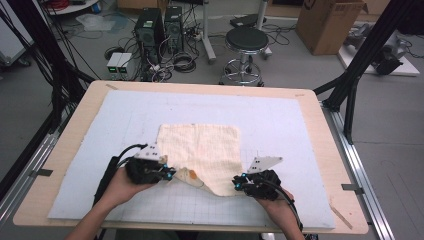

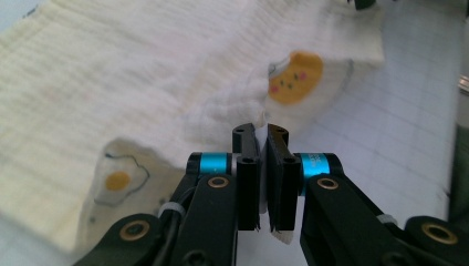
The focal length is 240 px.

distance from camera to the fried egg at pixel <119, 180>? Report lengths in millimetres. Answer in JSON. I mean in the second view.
{"estimate_mm": 123}
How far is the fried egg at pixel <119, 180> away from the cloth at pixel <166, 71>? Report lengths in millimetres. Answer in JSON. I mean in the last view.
{"estimate_mm": 100}
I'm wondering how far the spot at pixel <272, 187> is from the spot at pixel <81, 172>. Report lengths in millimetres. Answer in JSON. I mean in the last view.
{"estimate_mm": 125}
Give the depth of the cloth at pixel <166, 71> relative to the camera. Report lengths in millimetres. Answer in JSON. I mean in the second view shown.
{"estimate_mm": 191}
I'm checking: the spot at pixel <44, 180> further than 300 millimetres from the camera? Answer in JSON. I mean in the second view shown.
{"estimate": false}
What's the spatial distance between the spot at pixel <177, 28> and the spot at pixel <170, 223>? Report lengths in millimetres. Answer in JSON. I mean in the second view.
{"estimate_mm": 199}
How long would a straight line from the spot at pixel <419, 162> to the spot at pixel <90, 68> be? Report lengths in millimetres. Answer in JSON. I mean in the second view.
{"estimate_mm": 254}
